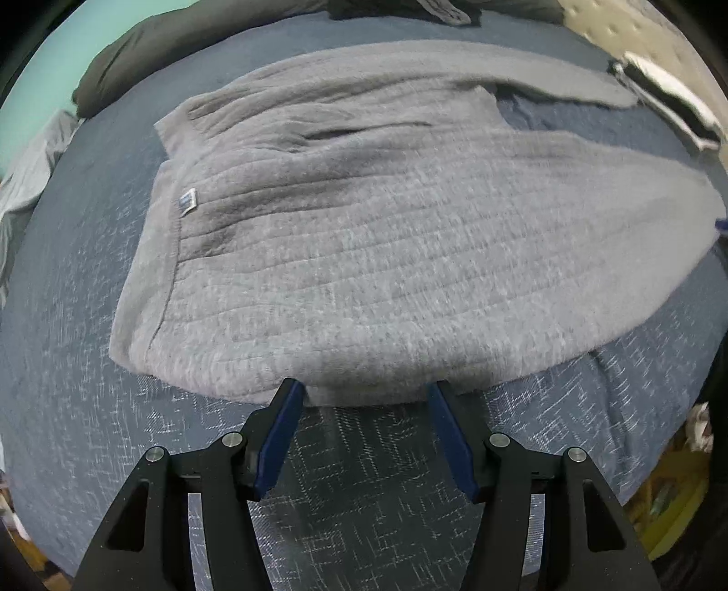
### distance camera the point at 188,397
0.131 metres.

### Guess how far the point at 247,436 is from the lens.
0.076 metres.

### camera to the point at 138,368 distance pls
0.126 metres.

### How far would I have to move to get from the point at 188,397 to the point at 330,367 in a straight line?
0.089 metres.

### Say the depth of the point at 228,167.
0.148 metres.

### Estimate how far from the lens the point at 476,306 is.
0.137 metres.

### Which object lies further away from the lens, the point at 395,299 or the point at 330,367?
The point at 395,299.

